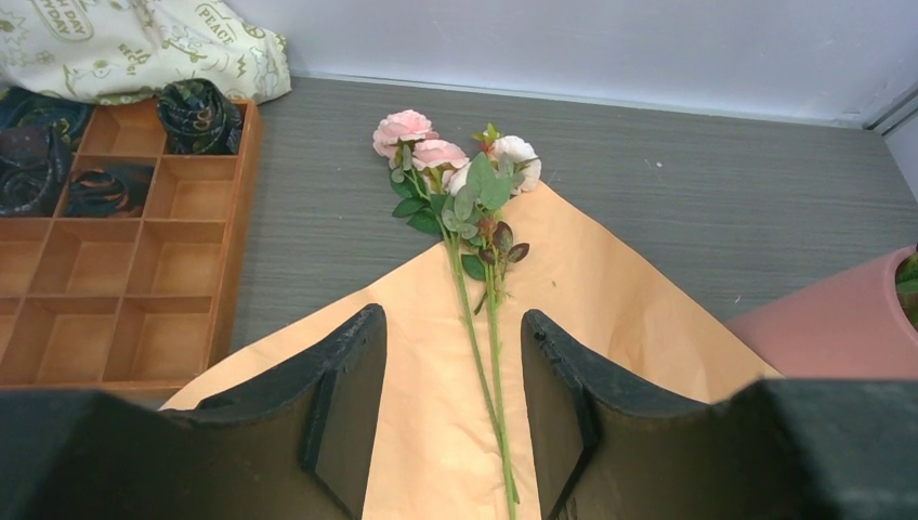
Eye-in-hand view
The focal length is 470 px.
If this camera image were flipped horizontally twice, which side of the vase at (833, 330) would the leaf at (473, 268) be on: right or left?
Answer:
Left
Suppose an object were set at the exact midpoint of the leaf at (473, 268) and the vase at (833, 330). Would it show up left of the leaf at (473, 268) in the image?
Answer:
No
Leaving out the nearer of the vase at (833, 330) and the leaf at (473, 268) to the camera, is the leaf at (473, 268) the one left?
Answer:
Yes
